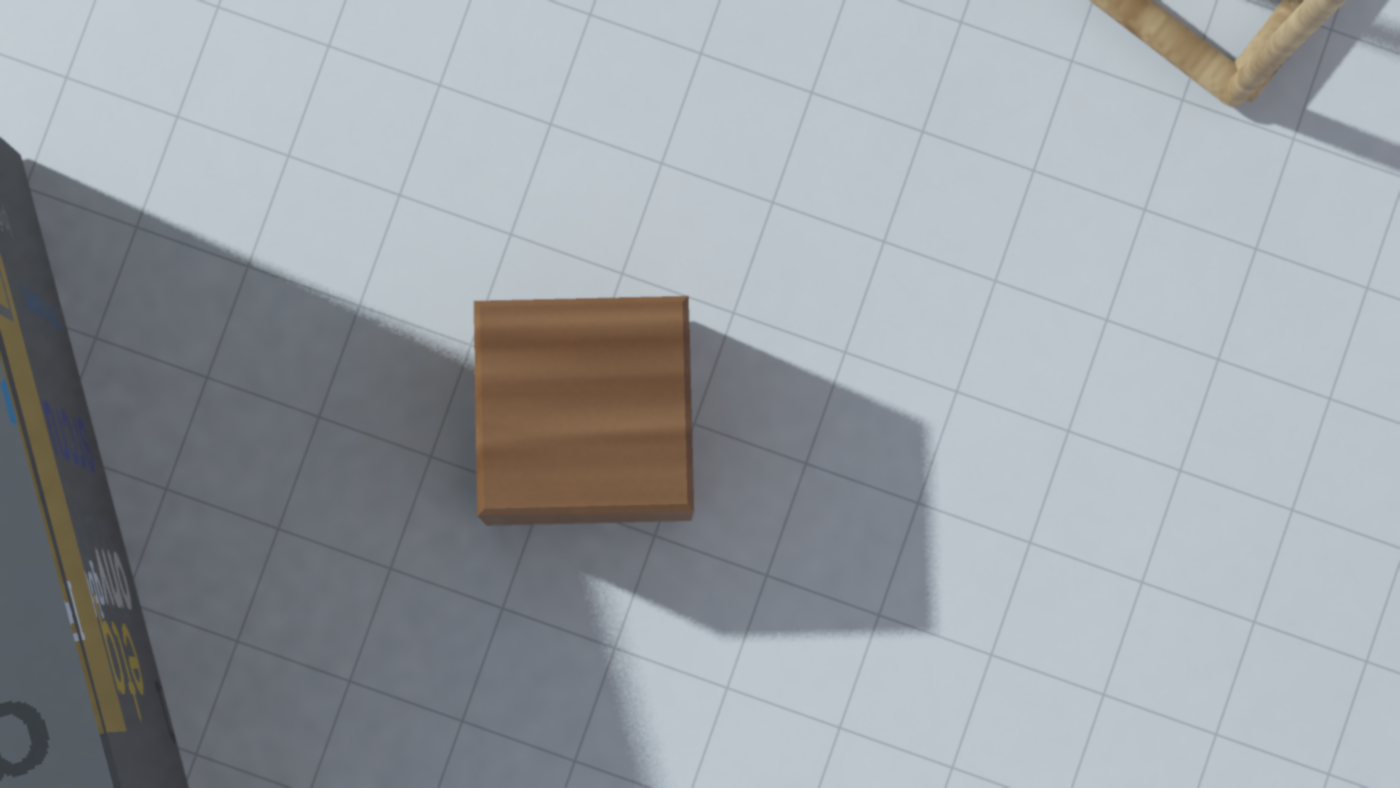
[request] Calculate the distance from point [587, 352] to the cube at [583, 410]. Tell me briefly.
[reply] Measured in 3D, the distance from point [587, 352] to the cube at [583, 410] is 0.008 meters.
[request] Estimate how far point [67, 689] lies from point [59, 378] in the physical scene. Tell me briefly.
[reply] The estimated distance from point [67, 689] to point [59, 378] is 0.059 meters.
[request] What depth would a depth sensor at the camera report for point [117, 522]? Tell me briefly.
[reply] The camera is separated from point [117, 522] by 0.502 meters.
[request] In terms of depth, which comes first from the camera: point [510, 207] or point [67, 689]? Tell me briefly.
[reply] Looking at point [510, 207] and point [67, 689], the camera sits closer to point [67, 689].
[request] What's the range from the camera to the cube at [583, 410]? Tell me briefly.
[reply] In this image, the depth of the cube at [583, 410] is roughly 0.478 meters.
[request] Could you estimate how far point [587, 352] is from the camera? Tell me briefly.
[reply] Looking through the camera, point [587, 352] is about 0.478 meters away.
